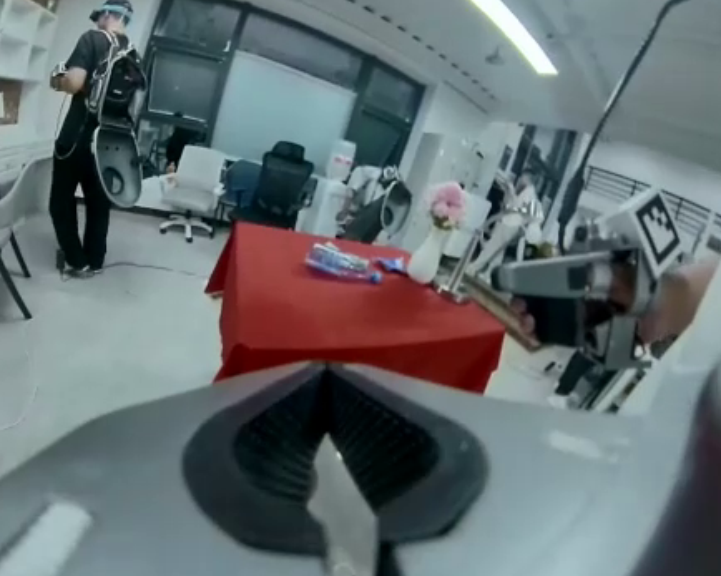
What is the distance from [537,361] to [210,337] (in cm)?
285.4

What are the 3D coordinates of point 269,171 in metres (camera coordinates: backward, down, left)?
(-2.051, -1.074, 0.830)

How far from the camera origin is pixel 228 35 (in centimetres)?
162.2

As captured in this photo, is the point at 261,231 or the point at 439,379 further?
the point at 261,231

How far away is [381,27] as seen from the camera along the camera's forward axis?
196.8 cm

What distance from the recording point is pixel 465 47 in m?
2.055

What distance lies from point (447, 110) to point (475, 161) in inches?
34.38

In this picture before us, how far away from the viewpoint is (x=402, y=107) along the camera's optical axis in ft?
10.036

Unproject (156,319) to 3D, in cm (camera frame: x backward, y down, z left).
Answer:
(-117.2, 22.9, 114.7)

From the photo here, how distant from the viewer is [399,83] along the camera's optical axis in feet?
9.318

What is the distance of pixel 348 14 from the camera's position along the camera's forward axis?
174.4 centimetres

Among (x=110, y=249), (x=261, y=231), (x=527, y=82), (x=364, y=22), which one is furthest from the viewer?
(x=527, y=82)

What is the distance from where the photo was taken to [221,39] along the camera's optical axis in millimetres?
1613

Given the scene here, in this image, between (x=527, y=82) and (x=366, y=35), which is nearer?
(x=366, y=35)

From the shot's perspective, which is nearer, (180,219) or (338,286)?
(338,286)

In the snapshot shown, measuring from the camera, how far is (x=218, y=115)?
6.846ft

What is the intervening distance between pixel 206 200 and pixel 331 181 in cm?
133.5

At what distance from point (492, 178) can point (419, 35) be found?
2446mm

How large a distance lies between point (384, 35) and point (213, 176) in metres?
2.602

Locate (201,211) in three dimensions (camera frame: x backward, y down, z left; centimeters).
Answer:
(-196.6, -68.1, 147.5)

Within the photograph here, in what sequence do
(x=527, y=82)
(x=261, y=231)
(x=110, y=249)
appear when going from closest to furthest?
(x=261, y=231) < (x=110, y=249) < (x=527, y=82)

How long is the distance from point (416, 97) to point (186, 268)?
3.755 metres

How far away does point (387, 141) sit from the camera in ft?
10.703
